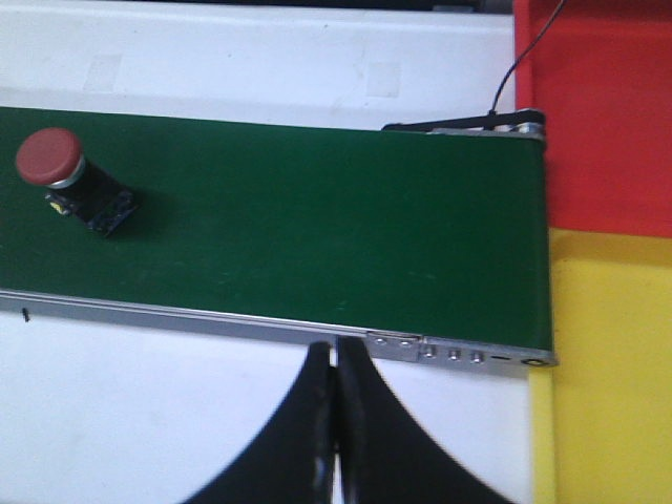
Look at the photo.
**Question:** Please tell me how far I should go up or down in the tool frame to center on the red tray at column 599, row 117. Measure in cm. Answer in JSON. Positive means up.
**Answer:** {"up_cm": 1.3}

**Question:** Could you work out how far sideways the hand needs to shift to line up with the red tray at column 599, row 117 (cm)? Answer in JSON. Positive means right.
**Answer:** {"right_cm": 22.0}

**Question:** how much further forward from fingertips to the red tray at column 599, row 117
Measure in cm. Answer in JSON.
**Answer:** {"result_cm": 35.5}

